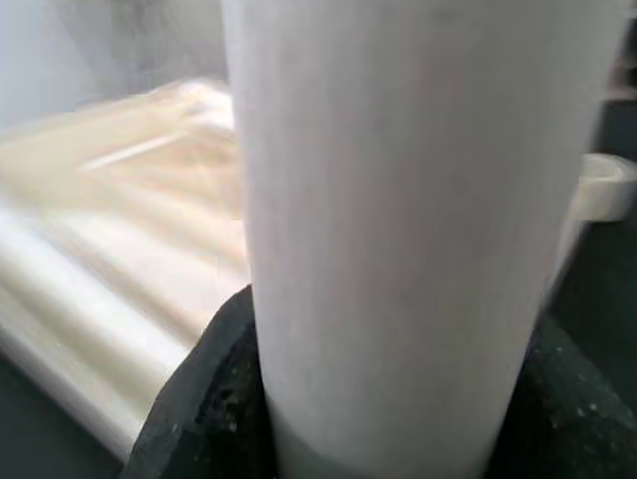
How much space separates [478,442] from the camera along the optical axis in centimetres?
6.0

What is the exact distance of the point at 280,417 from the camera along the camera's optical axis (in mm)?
63

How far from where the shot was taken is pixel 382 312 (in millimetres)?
51

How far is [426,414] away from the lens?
55 millimetres

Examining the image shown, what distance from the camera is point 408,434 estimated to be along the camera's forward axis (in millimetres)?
56

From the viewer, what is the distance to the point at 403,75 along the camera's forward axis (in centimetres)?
4.4

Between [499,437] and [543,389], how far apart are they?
0.011 metres

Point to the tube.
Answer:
(416, 195)

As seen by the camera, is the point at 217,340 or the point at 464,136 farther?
the point at 217,340

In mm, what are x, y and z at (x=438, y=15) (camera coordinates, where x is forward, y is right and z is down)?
(41, 11, -20)

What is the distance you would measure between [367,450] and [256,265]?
27 millimetres

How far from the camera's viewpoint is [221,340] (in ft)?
0.222

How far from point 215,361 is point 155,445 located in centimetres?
1.2

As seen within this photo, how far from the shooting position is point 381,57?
4.4cm

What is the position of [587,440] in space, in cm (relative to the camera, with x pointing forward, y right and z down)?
(5.6, 3.3, 2.5)

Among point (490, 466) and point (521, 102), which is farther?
point (490, 466)

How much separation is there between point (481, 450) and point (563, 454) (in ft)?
0.033
